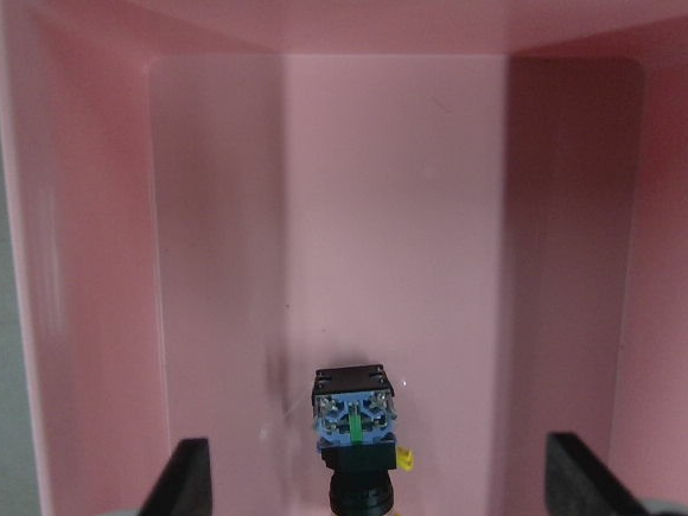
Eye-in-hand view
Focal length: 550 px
I need the actual distance from the bin at column 81, row 261 to the surface at column 116, row 491, not the on-screen one. (in mm) Just the number. 91
Which of the surface at column 43, row 11 and the bin at column 81, row 261 is the camera farther from? bin at column 81, row 261
ok so the surface at column 660, row 294 and the surface at column 116, row 491, which one is further away from the camera in this shot surface at column 660, row 294
Range to the surface at column 496, row 90, in mm? Just the number. 239
What distance separates the surface at column 508, row 336 from the camera, in mm? Just the number. 259
I'd like the distance from the camera to the surface at column 252, row 19. (in mm) Just the number. 189
what depth is the surface at column 588, row 199 at
(in mm) Just the number. 249
